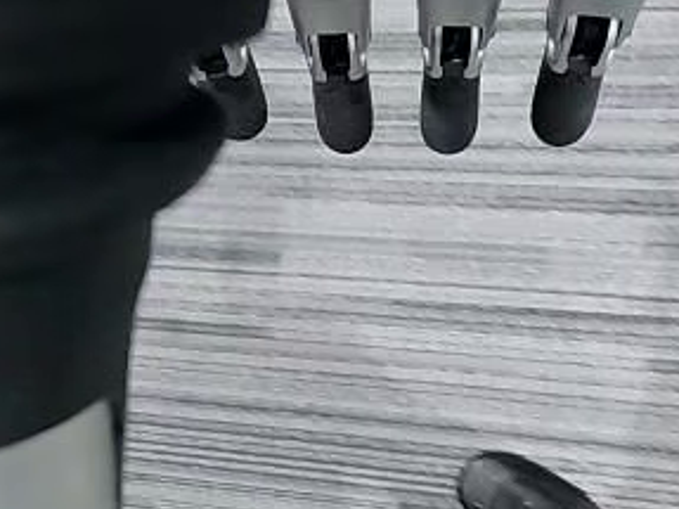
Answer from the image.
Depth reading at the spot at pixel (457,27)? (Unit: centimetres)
15.7 centimeters
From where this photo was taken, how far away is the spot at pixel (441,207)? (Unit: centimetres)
64.7 centimeters
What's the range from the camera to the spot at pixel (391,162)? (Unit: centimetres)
67.0 centimeters
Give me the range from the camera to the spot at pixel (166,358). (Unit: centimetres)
69.0 centimeters
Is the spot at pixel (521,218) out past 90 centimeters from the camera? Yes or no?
no
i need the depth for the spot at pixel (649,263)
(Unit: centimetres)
58.7 centimeters
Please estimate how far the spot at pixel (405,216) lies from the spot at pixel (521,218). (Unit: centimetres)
10.1 centimeters
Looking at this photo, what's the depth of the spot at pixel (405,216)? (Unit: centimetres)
65.5 centimeters
